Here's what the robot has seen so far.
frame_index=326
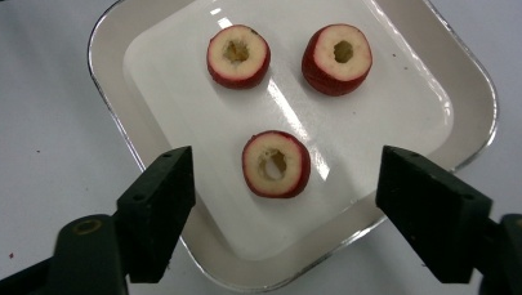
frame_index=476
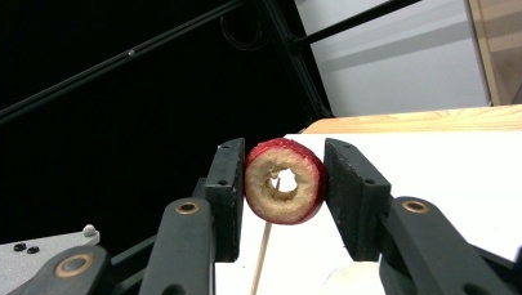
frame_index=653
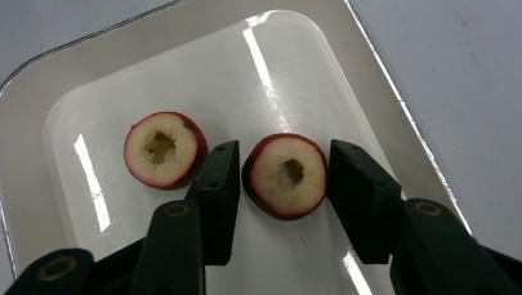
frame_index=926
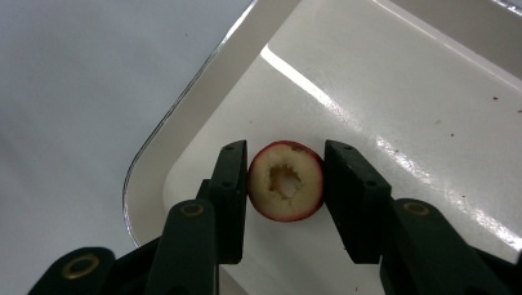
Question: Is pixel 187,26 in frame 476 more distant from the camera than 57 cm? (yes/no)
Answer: yes

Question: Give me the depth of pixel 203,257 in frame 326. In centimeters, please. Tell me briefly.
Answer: The depth of pixel 203,257 in frame 326 is 12.1 cm.

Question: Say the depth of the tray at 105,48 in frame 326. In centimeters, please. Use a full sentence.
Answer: The tray at 105,48 in frame 326 lies at roughly 13.7 cm from the camera.

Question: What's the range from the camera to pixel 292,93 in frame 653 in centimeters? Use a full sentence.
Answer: From the lens, pixel 292,93 in frame 653 is about 12.1 cm away.

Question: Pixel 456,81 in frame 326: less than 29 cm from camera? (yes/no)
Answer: yes

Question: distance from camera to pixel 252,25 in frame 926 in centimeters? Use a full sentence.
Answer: The camera sees pixel 252,25 in frame 926 at a depth of 11.5 cm.

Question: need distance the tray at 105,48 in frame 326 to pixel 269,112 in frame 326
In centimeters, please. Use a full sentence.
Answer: The actual distance between the tray at 105,48 in frame 326 and pixel 269,112 in frame 326 is close to 8.7 cm.

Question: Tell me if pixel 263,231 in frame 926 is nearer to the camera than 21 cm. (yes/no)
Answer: yes

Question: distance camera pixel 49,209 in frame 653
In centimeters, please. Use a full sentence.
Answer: The range from the camera to pixel 49,209 in frame 653 is 11.6 cm.

